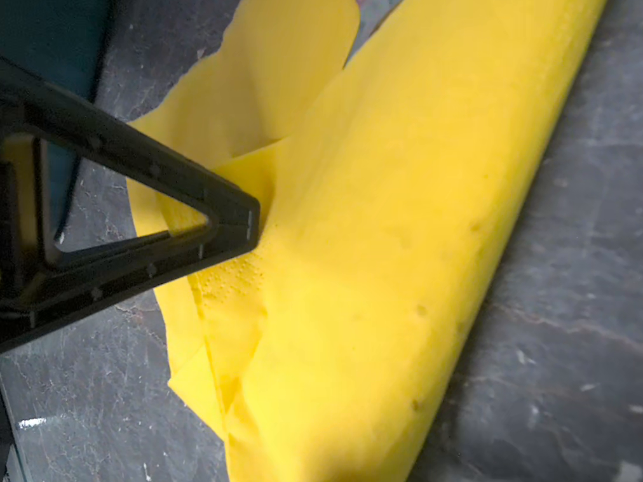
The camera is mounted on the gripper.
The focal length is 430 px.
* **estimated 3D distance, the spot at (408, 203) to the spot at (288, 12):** 3.1 inches.
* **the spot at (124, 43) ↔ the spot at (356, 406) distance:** 8.8 inches.
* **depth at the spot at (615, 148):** 3.3 inches.
